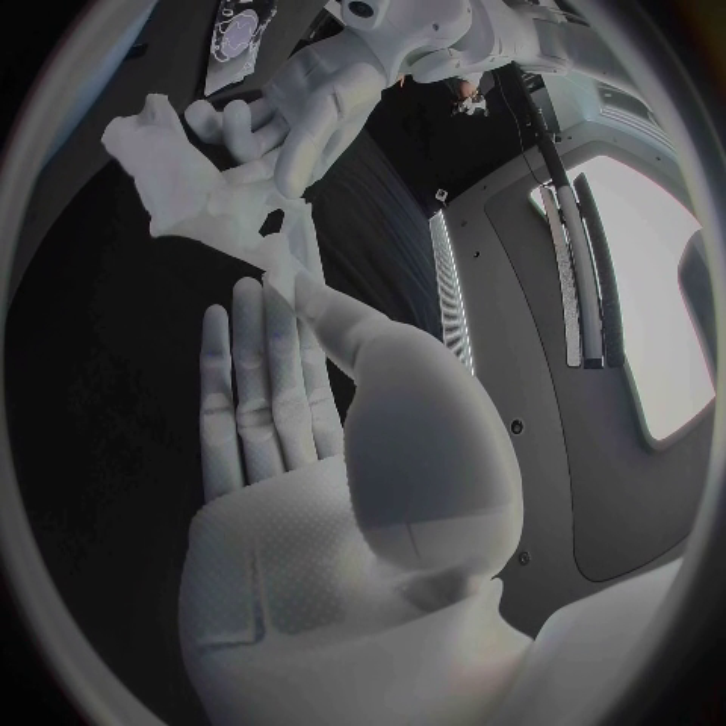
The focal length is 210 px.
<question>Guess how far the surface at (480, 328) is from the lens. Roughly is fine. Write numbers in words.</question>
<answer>One hundred forty-two centimetres.</answer>
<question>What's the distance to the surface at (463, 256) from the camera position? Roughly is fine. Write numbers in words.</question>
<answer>One hundred eighty centimetres.</answer>
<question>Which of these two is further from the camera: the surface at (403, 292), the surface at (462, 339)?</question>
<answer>The surface at (462, 339).</answer>
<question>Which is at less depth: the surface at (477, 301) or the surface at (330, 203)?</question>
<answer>The surface at (330, 203).</answer>
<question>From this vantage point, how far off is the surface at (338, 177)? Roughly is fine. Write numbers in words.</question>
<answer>One hundred three centimetres.</answer>
